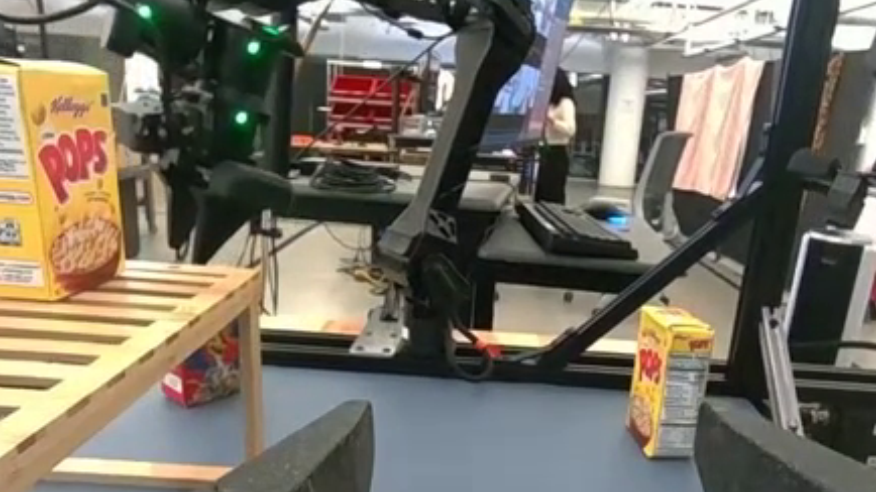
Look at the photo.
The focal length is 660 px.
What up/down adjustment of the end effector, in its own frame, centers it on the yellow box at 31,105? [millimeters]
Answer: You'd move 43 mm up.
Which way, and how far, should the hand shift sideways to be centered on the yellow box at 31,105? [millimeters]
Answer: Roughly 233 mm to the left.
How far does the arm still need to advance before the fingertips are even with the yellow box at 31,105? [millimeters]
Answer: About 240 mm.
